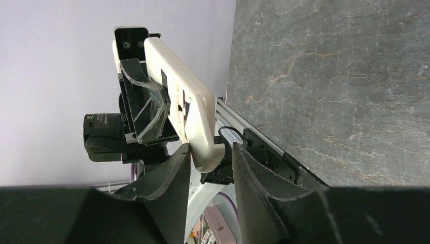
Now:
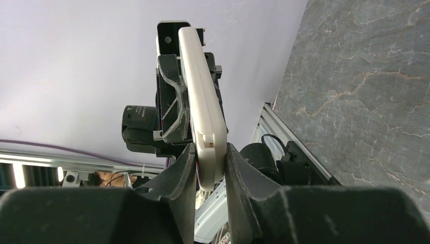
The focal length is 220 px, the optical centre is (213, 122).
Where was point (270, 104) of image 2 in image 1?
[222, 99]
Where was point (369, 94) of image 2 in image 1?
[299, 74]
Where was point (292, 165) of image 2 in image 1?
[250, 149]
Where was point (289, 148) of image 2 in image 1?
[245, 136]
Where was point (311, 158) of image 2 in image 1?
[265, 140]
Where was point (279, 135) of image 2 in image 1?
[235, 126]
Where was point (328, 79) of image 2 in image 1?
[266, 66]
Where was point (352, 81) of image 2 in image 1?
[284, 64]
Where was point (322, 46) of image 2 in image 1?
[255, 37]
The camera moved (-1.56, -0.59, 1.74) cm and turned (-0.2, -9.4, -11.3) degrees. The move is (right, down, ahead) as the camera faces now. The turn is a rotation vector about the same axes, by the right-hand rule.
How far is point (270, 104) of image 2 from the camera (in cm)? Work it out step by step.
Same point in image 1: (222, 99)
Lens distortion: small
Corrected for the turn = (222, 99) rotated by (0.2, 9.4, 11.3) degrees = (263, 104)
Disparity in x = 263 - 270 = -7 px, too small to triangulate
Depth ~ 69.3 cm
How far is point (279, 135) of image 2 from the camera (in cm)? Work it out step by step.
Same point in image 1: (235, 126)
Lens distortion: small
Corrected for the turn = (235, 126) rotated by (0.2, 9.4, 11.3) degrees = (271, 133)
Disparity in x = 271 - 279 = -8 px, too small to triangulate
Depth ~ 57.3 cm
